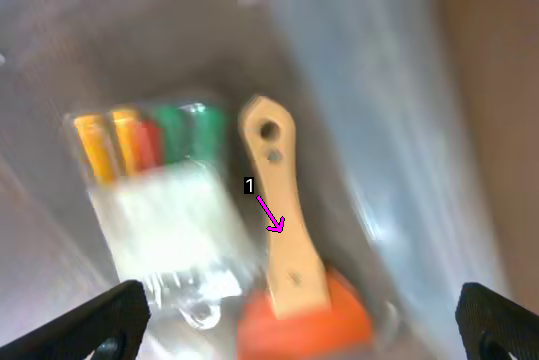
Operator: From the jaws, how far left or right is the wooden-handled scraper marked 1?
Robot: Left: 10 millimeters
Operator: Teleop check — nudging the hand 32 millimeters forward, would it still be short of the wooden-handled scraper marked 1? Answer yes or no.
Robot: Yes
